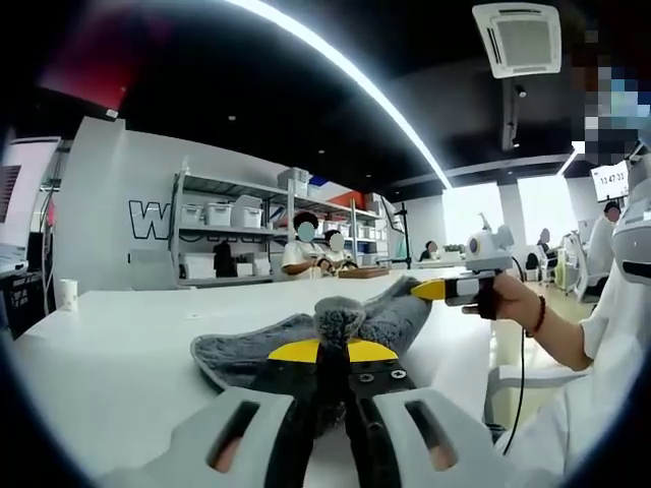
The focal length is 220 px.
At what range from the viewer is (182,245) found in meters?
2.30

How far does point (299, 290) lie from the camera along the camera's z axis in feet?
3.34

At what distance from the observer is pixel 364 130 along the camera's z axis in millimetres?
3009

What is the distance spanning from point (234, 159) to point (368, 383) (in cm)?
345.8

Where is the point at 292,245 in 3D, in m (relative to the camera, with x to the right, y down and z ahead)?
(-0.329, 0.015, 1.917)

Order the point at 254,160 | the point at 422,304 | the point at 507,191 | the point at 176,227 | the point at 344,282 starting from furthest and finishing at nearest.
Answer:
1. the point at 507,191
2. the point at 254,160
3. the point at 176,227
4. the point at 344,282
5. the point at 422,304

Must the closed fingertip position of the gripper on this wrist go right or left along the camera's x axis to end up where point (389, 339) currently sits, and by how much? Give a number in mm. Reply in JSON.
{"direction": "right", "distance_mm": 57}

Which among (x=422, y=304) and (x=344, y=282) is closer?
(x=422, y=304)

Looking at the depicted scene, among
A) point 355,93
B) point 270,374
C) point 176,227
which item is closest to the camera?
point 270,374

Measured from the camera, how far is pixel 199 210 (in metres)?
2.10

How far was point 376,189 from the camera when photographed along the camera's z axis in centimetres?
542.2

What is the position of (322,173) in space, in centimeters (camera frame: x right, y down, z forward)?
(-12.4, -143.5, 421.1)

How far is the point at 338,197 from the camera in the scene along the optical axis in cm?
477.7

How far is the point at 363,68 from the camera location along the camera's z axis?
1.78m

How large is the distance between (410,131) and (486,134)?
1.88 m

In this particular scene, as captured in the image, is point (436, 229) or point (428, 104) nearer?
point (428, 104)

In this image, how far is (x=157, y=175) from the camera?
1997 millimetres

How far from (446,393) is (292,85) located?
2723 millimetres

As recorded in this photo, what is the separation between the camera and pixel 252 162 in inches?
123.73

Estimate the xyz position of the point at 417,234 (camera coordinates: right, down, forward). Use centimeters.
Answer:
(239.3, -25.9, 546.8)

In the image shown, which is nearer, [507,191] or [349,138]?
[349,138]

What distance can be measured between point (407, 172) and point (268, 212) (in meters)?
3.31

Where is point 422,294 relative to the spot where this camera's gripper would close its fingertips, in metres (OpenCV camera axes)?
(0.127, 0.017, 0.137)

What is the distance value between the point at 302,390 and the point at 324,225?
354.5cm

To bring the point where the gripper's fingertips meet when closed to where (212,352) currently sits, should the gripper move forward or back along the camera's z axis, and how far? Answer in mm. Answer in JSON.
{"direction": "forward", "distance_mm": 99}

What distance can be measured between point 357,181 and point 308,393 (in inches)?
198.36

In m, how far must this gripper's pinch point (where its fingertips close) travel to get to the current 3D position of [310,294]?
0.77
